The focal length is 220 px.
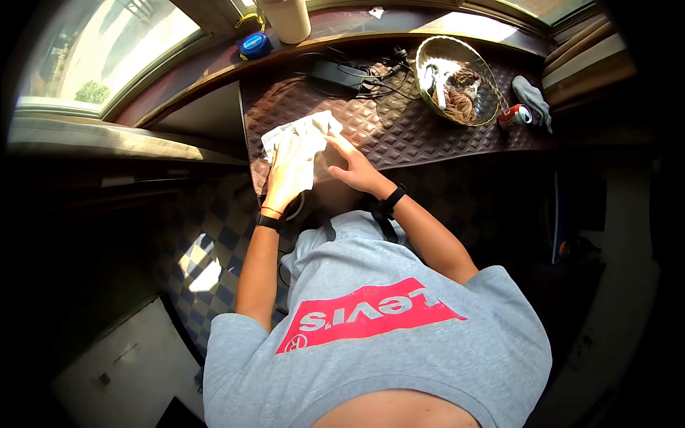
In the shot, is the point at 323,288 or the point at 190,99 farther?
the point at 190,99

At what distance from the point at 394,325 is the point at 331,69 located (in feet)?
1.79

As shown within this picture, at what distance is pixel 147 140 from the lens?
0.41m

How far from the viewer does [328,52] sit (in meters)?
0.45

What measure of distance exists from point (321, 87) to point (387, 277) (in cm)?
47.0

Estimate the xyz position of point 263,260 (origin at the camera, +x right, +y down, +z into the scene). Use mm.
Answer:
(-146, 101, 426)

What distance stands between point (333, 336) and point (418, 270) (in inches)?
7.75

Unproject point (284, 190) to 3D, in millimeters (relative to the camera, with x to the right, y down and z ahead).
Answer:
(-110, -45, 470)

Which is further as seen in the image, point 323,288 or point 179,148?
point 179,148

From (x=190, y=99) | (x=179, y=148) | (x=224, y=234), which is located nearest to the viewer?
(x=190, y=99)

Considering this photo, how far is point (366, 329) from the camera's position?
232 mm

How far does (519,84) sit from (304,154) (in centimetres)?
71.9

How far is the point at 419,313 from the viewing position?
233 millimetres

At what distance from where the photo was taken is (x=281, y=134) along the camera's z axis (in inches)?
20.19

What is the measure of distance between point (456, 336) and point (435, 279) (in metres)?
0.14

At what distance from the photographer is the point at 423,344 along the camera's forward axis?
18.5 cm

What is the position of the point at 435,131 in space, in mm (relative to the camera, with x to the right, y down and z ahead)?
(272, -214, 515)

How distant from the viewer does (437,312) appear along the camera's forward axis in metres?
0.23

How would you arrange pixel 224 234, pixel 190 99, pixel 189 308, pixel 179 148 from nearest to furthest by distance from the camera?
1. pixel 190 99
2. pixel 179 148
3. pixel 224 234
4. pixel 189 308

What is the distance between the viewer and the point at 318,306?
0.30m

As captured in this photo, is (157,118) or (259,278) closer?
(259,278)

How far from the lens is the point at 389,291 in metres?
0.29

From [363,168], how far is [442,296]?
0.29 metres
